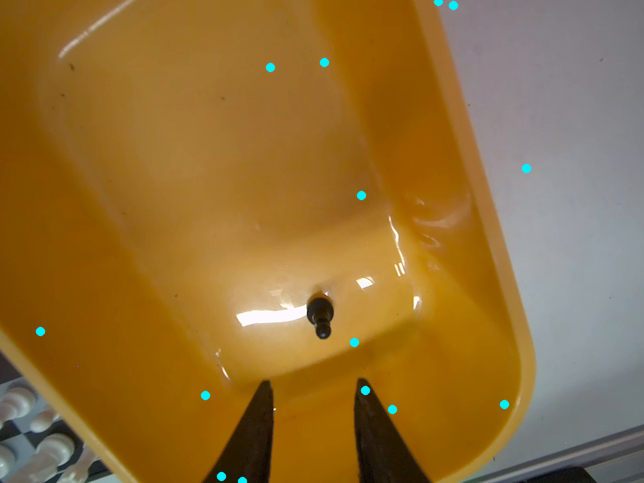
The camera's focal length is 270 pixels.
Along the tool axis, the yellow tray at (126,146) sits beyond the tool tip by eight centimetres.
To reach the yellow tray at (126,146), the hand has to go left.
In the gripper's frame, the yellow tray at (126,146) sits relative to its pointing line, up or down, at seven centimetres up.
